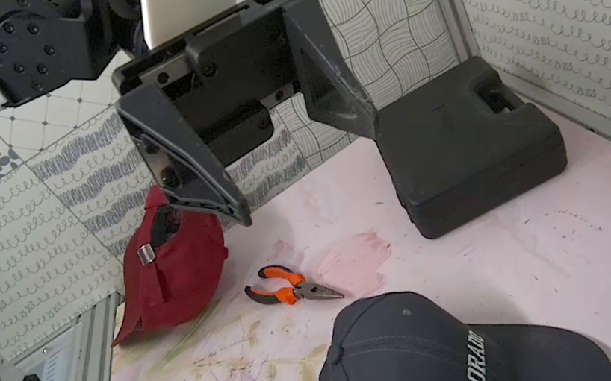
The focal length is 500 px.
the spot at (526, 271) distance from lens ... 51cm.
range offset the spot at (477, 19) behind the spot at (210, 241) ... 11cm.
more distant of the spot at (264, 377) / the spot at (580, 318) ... The spot at (264, 377).
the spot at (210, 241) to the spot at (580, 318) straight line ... 45cm.
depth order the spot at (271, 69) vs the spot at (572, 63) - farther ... The spot at (572, 63).
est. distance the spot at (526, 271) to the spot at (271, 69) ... 37cm.
